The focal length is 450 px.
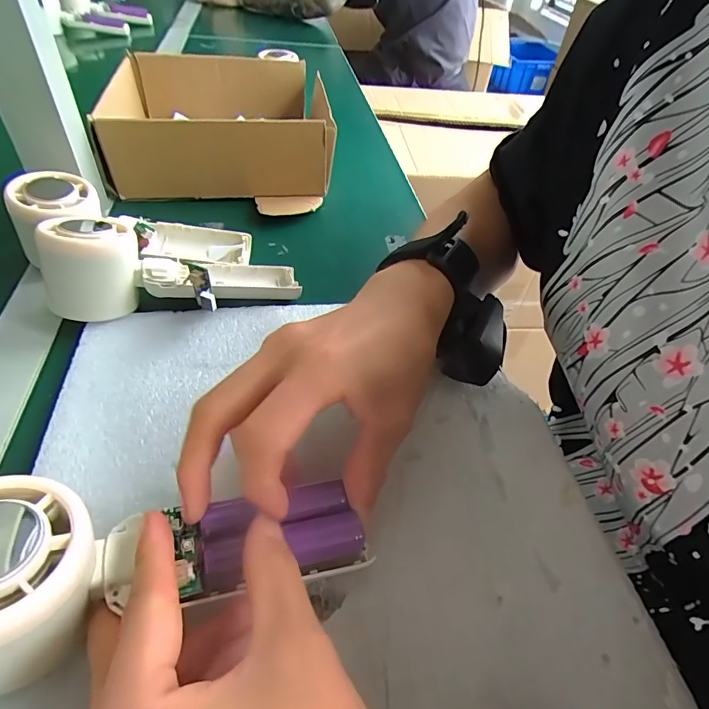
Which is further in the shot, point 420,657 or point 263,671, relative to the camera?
point 420,657

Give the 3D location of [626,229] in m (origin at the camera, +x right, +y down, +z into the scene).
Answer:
(0.132, -0.060, 0.217)

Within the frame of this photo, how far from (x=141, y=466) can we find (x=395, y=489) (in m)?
0.13

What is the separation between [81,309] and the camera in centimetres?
28.8

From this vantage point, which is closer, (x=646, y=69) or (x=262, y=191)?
(x=646, y=69)

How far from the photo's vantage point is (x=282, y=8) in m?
1.07

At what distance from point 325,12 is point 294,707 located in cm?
127.7

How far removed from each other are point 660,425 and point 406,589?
0.14 meters

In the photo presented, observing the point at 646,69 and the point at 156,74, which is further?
the point at 156,74

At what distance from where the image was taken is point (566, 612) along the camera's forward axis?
0.20 metres

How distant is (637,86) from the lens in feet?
0.68

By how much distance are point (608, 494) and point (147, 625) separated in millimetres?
274

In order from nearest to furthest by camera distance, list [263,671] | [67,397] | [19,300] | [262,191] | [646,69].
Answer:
[263,671], [646,69], [67,397], [19,300], [262,191]

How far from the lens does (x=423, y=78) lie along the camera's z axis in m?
1.19

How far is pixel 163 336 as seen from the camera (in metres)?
0.30

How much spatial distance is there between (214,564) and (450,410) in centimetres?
15.6

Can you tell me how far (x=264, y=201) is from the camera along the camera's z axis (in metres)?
0.43

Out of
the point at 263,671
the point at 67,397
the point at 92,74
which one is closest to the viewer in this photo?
the point at 263,671

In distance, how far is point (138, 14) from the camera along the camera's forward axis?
0.89 meters

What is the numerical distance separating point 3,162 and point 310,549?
484mm

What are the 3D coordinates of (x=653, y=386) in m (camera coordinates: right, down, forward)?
(0.144, 0.015, 0.217)

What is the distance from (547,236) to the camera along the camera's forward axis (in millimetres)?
277

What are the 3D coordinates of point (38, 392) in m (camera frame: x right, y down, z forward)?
(-0.188, 0.022, 0.268)
